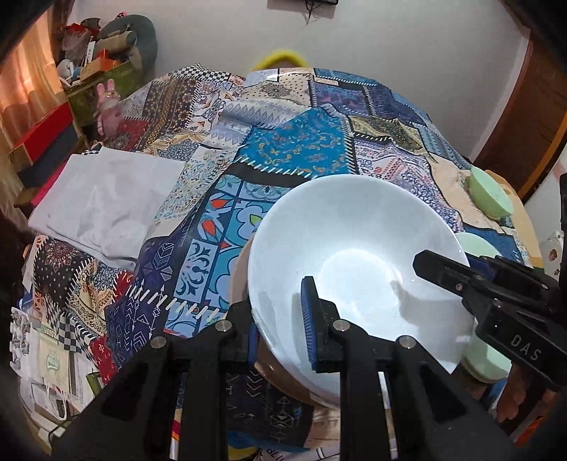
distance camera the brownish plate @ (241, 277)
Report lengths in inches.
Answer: 5.3 in.
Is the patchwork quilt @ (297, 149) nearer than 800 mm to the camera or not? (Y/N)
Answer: Y.
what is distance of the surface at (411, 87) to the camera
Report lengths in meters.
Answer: 1.210 m.
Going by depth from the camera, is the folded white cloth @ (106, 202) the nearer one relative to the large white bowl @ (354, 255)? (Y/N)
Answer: N.
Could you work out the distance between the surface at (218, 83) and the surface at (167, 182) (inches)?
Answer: 19.9 in.
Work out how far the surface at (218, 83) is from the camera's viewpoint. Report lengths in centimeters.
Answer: 65.2 cm.
